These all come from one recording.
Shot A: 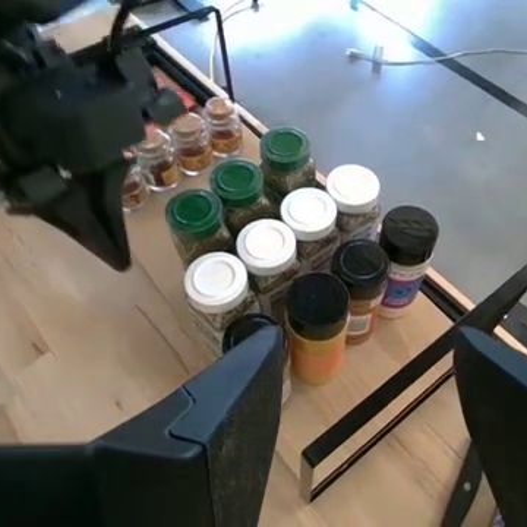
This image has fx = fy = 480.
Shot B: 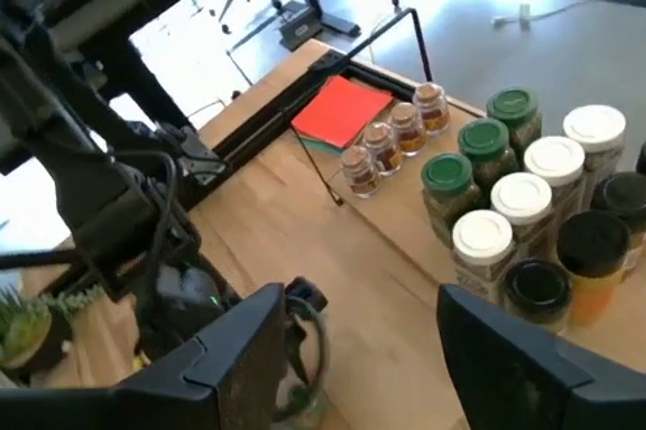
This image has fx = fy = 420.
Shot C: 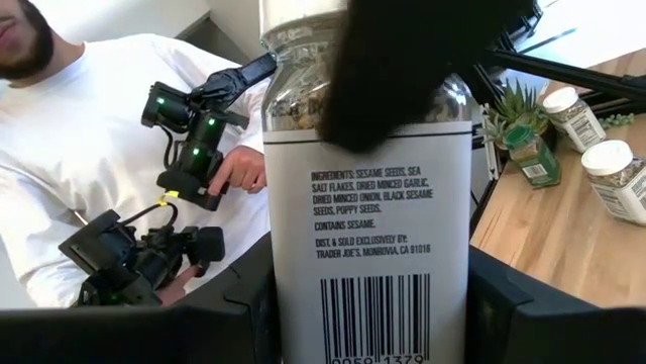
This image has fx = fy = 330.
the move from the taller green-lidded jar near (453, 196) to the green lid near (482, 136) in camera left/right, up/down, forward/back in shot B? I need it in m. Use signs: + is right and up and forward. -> +0.029, +0.056, +0.008
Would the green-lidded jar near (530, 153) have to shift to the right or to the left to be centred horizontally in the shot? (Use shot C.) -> left
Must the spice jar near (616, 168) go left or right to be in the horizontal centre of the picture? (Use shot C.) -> left
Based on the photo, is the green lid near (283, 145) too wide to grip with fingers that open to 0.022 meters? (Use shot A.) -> yes
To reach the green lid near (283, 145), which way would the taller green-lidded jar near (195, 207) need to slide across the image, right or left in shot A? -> right
